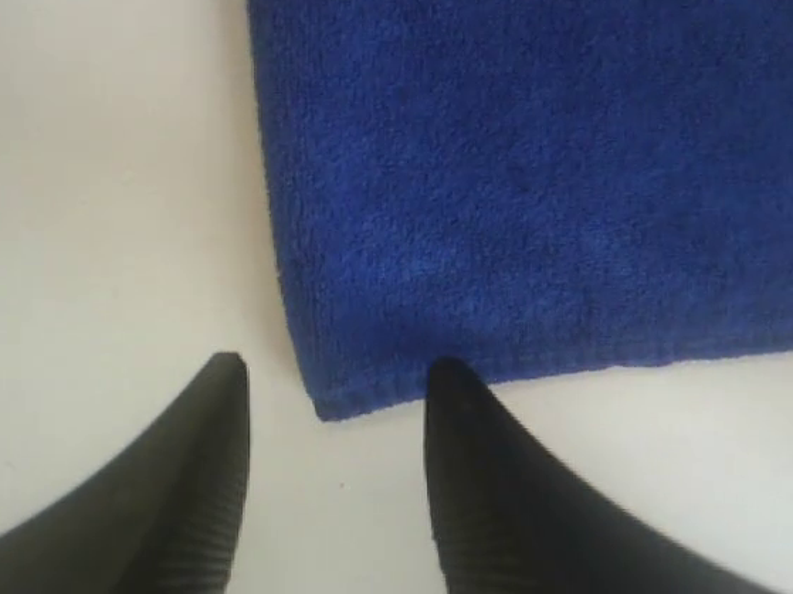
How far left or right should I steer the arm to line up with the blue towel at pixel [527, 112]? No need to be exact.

The left/right gap between the gripper fingers and the blue towel at pixel [527, 112] measures 4 centimetres to the right.

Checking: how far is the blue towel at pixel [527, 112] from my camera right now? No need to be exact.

Along the camera's viewing axis, the blue towel at pixel [527, 112] is 15 centimetres out.

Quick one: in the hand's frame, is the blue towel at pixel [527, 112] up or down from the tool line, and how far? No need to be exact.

The up/down offset of the blue towel at pixel [527, 112] from the tool axis, in the end effector's frame, is 4 centimetres up.

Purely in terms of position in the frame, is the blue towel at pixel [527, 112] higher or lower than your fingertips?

The blue towel at pixel [527, 112] is higher in the frame.

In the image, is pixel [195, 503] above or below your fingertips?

Pixel [195, 503] appears below the fingertips in the image.

